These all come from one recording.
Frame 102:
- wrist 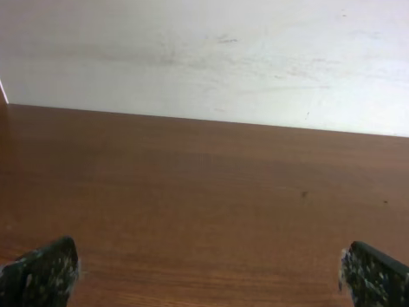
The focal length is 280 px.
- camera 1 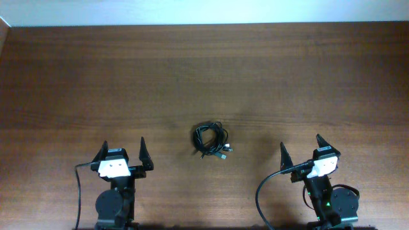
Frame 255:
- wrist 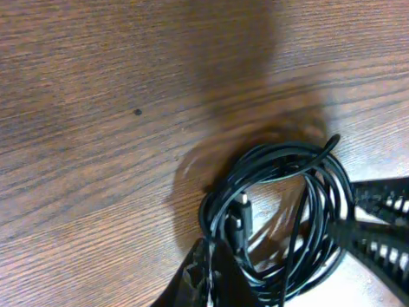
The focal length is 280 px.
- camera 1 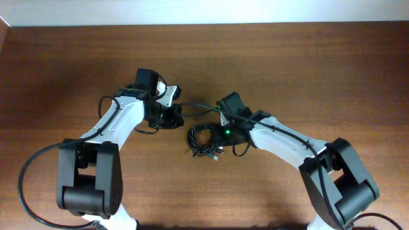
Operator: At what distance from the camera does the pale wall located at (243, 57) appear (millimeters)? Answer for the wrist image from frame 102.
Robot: 560
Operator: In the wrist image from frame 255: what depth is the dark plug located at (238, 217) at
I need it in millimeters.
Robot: 157
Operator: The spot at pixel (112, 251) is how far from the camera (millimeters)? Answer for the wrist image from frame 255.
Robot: 137
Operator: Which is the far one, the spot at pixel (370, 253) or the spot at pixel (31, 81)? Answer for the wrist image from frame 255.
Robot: spot at pixel (370, 253)
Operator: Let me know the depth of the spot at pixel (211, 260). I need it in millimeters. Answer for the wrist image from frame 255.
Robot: 76
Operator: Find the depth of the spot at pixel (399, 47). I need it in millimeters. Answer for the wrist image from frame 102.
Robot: 508
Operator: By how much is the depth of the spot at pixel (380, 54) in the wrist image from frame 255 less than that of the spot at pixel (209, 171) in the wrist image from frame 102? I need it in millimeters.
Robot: 260
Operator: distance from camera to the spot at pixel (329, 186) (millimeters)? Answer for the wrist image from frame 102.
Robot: 423
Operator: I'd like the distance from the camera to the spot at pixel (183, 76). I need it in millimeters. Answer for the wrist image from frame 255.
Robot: 132
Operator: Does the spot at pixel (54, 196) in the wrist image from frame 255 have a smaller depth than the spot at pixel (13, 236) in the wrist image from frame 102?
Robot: yes
